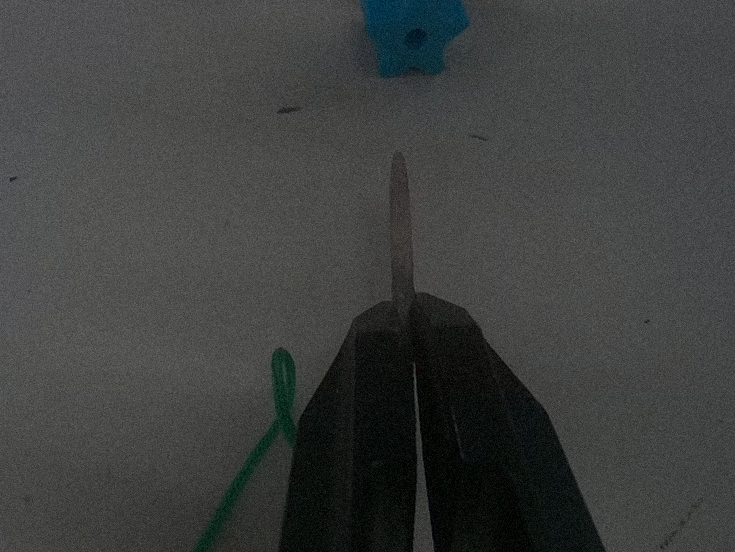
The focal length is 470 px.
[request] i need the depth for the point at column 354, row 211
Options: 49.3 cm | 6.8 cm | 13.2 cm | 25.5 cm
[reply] 13.2 cm
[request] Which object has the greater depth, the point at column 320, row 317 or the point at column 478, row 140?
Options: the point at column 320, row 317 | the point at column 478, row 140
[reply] the point at column 478, row 140
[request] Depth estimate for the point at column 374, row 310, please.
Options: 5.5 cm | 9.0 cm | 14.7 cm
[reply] 9.0 cm
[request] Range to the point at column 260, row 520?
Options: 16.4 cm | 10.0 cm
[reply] 10.0 cm
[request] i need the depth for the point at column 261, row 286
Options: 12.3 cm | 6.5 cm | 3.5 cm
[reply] 12.3 cm
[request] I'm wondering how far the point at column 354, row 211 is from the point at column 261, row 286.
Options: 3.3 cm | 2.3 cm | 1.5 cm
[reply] 3.3 cm
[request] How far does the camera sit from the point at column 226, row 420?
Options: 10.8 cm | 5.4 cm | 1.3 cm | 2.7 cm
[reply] 10.8 cm
